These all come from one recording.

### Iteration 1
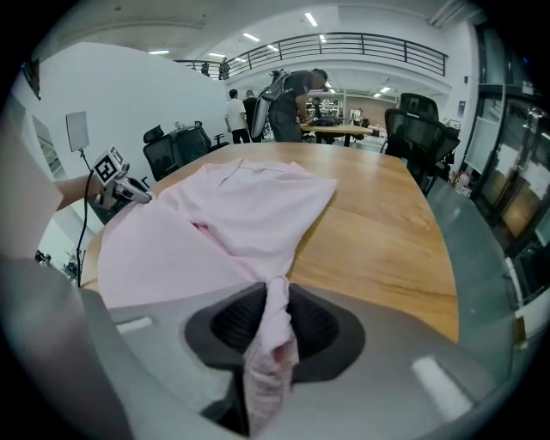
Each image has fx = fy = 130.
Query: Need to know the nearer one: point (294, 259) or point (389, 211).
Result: point (294, 259)
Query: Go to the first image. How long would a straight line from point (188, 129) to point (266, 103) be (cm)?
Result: 160.2 centimetres
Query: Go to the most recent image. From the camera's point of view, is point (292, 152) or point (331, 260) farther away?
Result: point (292, 152)

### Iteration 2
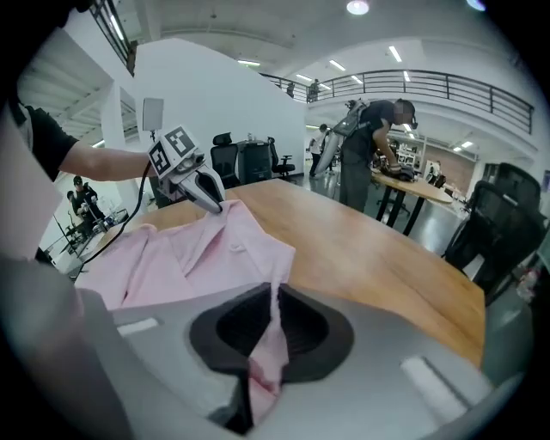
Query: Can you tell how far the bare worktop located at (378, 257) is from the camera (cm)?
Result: 23.5 centimetres
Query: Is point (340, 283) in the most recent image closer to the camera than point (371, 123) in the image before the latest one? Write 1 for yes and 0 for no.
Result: 1
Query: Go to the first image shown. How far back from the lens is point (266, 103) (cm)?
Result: 101.9 centimetres
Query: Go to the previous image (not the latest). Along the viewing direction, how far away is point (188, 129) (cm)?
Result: 168.8 centimetres
